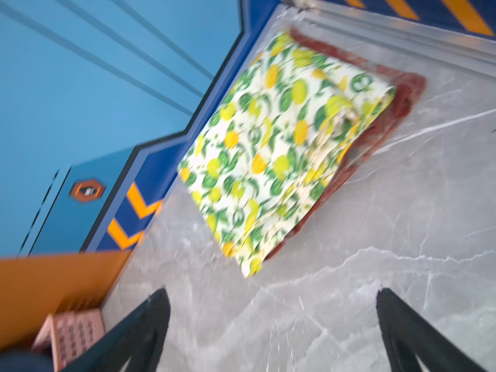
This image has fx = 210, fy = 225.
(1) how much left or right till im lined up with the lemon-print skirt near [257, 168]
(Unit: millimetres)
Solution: Something like 13 millimetres left.
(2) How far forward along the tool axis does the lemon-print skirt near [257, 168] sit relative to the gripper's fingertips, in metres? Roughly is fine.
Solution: About 0.15 metres.
